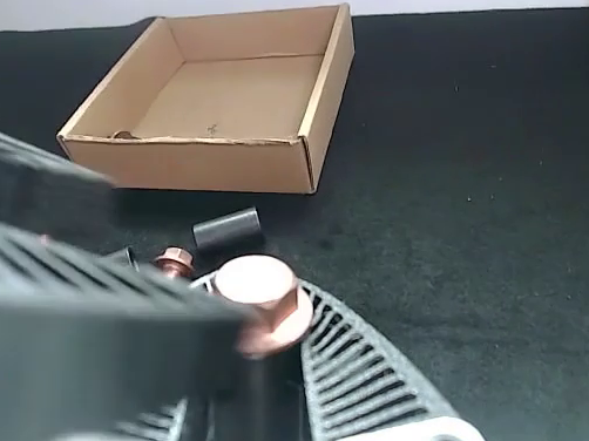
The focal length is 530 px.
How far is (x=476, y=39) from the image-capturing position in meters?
0.38

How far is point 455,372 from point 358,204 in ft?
0.34

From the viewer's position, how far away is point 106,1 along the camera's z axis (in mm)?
493

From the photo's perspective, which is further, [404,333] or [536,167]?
[536,167]

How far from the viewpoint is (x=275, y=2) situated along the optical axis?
1.475 feet

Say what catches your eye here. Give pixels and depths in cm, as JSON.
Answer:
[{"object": "bolt", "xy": [258, 293], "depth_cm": 9.8}, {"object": "box", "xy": [188, 161], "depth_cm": 29.3}]

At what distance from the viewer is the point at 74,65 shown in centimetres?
45.9

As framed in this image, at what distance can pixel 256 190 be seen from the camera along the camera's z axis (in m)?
0.30

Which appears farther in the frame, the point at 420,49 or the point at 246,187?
the point at 420,49

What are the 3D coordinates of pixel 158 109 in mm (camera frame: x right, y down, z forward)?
(-98, -80, 380)

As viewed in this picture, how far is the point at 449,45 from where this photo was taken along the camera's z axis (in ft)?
1.25

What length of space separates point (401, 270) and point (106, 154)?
17.8cm

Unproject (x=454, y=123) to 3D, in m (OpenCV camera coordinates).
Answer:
(0.096, -0.058, 0.316)

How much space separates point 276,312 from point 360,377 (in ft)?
0.06

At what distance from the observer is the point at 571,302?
222 millimetres

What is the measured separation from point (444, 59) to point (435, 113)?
0.215ft

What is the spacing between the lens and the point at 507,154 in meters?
0.29

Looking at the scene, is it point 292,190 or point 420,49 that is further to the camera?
point 420,49
